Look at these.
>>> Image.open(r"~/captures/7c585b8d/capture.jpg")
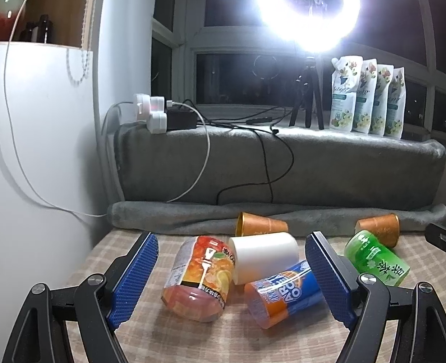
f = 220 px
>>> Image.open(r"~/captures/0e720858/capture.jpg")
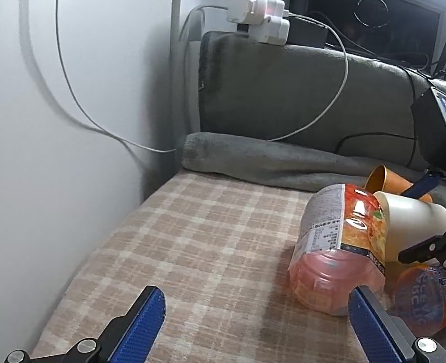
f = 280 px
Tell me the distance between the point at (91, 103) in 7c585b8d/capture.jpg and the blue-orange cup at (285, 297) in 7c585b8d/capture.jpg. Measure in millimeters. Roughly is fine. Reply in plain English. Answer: Around 497 millimeters.
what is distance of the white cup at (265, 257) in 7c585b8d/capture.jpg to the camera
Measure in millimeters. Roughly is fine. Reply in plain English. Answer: It's 283 millimeters away.
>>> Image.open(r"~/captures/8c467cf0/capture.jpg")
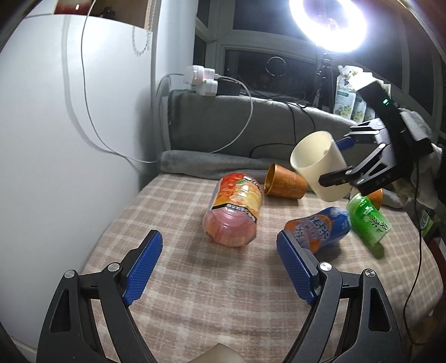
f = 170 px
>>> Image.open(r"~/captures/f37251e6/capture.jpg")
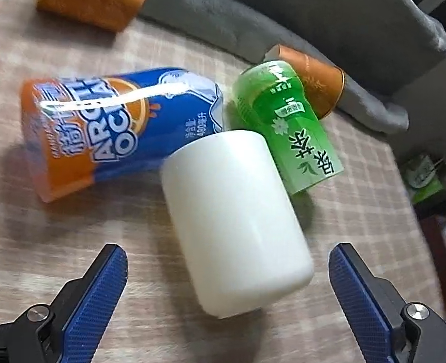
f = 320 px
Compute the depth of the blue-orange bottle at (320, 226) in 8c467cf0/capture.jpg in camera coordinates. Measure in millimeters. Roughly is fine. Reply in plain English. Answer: Depth: 210 millimeters.
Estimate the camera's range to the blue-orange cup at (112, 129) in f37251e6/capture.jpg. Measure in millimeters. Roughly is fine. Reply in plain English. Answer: 147 millimeters or so.
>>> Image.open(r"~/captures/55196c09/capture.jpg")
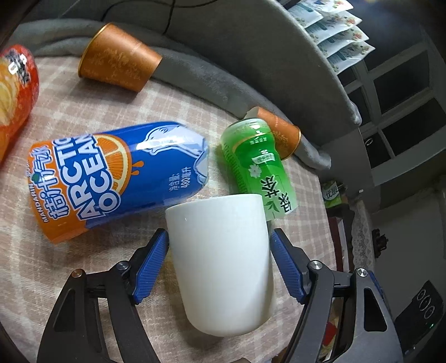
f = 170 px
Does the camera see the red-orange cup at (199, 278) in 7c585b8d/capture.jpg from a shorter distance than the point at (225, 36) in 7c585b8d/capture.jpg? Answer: yes
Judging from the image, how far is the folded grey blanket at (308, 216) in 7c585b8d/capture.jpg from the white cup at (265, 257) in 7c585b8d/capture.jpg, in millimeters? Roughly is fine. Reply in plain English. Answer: ~162 millimeters
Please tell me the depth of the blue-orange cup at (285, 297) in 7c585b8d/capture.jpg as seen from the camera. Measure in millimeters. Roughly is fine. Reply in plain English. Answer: I'd estimate 218 millimeters.
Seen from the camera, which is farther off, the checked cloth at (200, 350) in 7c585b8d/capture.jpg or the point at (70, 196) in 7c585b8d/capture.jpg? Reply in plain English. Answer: The point at (70, 196) in 7c585b8d/capture.jpg is farther.
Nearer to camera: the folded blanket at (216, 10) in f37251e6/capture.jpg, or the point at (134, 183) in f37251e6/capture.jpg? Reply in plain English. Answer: The point at (134, 183) in f37251e6/capture.jpg.
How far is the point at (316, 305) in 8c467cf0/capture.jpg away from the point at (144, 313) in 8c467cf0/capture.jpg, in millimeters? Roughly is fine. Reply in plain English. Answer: Approximately 188 millimeters.
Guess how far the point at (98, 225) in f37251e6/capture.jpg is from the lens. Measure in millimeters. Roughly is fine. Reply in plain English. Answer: About 177 millimeters from the camera.
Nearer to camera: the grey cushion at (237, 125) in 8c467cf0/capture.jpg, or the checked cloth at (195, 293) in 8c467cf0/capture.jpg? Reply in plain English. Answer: Closer: the checked cloth
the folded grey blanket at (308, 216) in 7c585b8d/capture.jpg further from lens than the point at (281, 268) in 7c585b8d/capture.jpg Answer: yes
